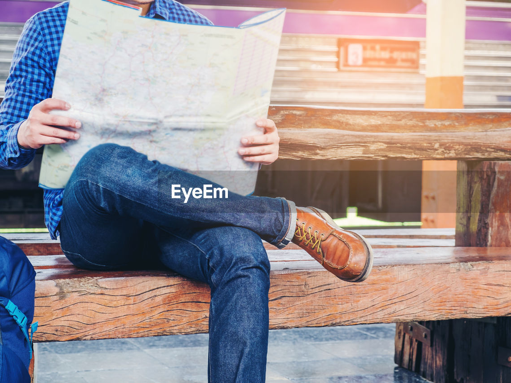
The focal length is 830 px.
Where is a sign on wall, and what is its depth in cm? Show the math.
Location: (379, 55)
Endpoints: (338, 53), (419, 56)
Span in the image = √((419 - 338)² + (56 - 53)²) = 81 px
True span ≈ 47.5 cm
Distance = focal length × true span / span in the image = 830 × 47.5 / 81 = 486.7 cm
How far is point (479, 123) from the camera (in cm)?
253.8
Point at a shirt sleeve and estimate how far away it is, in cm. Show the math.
Location: (21, 96)
Endpoints: (3, 168), (37, 19)
Span in the image = √((37 - 3)² + (168 - 19)²) = 153 px
True span ≈ 38.7 cm
Distance = focal length × true span / span in the image = 830 × 38.7 / 153 = 209.9 cm
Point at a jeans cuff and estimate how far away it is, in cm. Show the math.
Location: (290, 225)
Endpoints: (282, 247), (293, 202)
Span in the image = √((293 - 282)² + (247 - 202)²) = 46 px
True span ≈ 11.0 cm
Distance = focal length × true span / span in the image = 830 × 11.0 / 46 = 198.5 cm
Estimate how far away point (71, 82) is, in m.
1.881
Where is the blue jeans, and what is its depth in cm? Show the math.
Location: (182, 242)
Endpoints: (77, 166), (266, 309)
Span in the image = √((266 - 77)² + (309 - 166)²) = 237 px
True span ≈ 54.1 cm
Distance = focal length × true span / span in the image = 830 × 54.1 / 237 = 189.5 cm
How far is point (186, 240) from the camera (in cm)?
196.8
